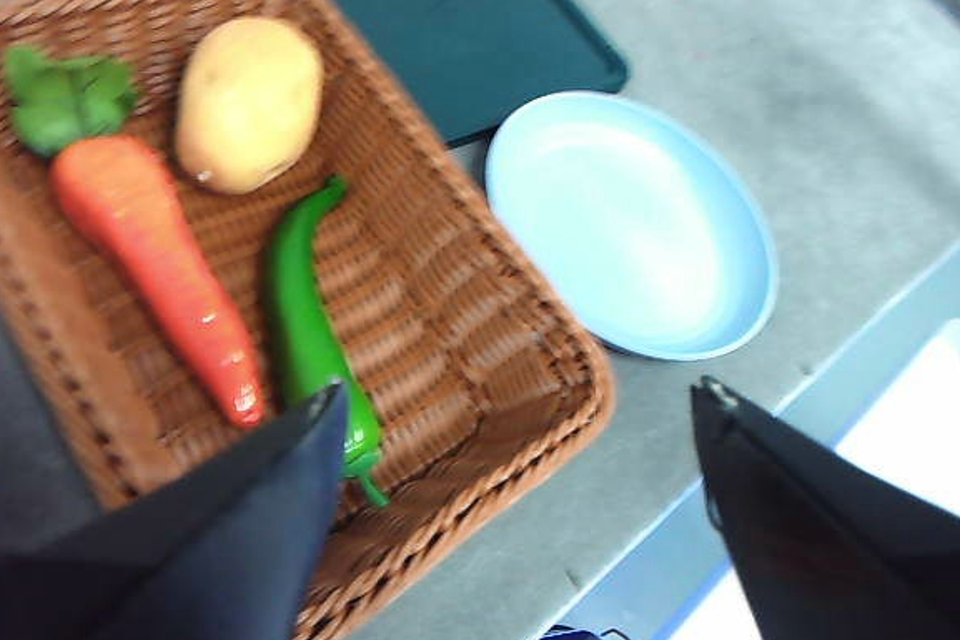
- the dark tray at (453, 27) alignment move from the tool axis (mm): left: 49 / up: 34
- end effector tip to the red carrot-like vegetable distance (mm): 221
- lateral correction for the brown wicker basket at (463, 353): left
- distance, fingertips to the tan potato (mm): 253
- jaw tip to the green pepper distance (mm): 204
- the brown wicker basket along-axis distance ahead of gripper (mm): 208
